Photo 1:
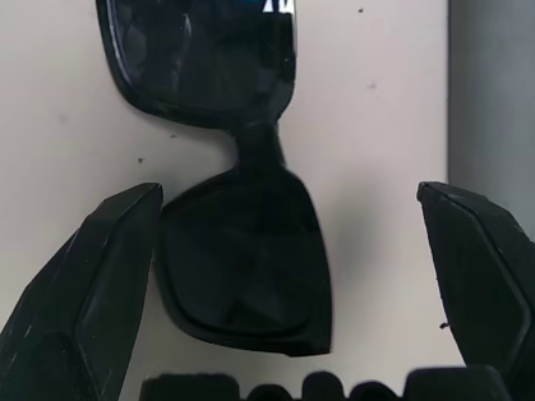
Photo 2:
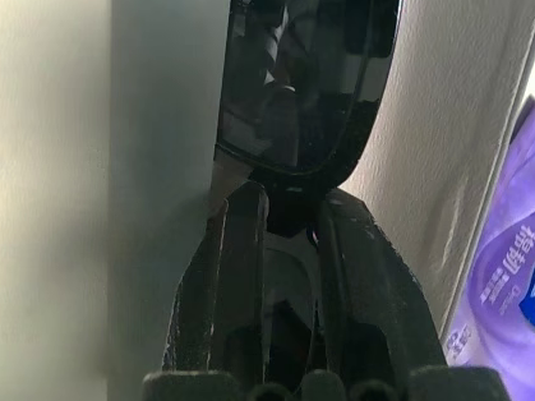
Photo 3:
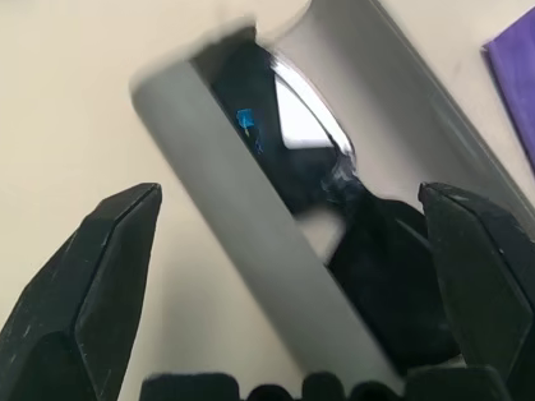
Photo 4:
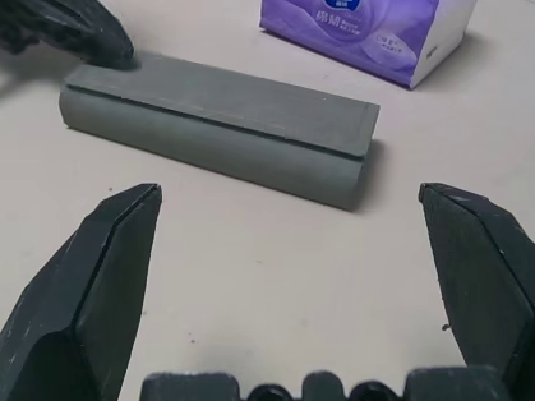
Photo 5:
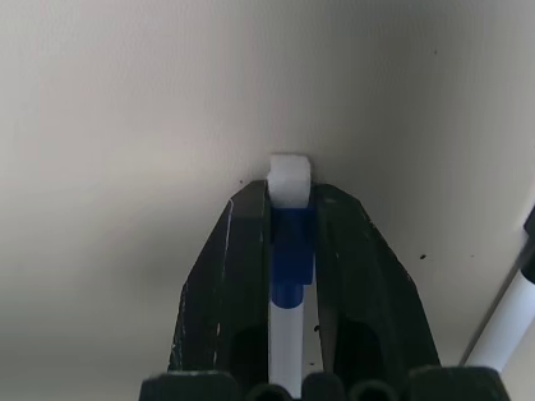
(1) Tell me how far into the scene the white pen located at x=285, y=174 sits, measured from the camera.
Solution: 11.3 centimetres.
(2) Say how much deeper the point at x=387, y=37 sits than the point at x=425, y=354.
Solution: 2.3 centimetres.
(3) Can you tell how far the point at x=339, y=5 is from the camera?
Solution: 9.6 centimetres.
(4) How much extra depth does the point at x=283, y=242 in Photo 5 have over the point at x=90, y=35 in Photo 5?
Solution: 2.2 centimetres.
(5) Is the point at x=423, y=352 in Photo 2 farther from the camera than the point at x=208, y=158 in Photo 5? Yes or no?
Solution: No.
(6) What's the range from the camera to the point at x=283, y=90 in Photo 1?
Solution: 13.7 centimetres.
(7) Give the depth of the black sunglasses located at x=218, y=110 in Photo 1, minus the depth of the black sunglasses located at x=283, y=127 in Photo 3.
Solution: -5.8 centimetres.
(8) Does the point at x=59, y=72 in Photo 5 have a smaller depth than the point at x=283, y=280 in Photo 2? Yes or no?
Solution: Yes.
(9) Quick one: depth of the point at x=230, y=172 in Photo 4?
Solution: 23.9 centimetres.
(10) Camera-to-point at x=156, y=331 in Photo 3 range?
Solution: 17.4 centimetres.
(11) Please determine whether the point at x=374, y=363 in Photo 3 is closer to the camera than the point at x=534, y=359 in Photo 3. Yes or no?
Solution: No.
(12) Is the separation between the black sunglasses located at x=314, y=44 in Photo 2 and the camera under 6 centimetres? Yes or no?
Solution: No.
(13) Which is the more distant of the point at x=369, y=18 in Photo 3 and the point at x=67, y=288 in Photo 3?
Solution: The point at x=369, y=18 in Photo 3.
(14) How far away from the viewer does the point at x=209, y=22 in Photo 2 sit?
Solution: 10.5 centimetres.
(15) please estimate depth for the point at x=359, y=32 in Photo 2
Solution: 10.7 centimetres.
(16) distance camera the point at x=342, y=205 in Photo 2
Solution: 11.3 centimetres.
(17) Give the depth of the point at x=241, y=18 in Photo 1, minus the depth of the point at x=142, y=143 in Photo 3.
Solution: -5.6 centimetres.
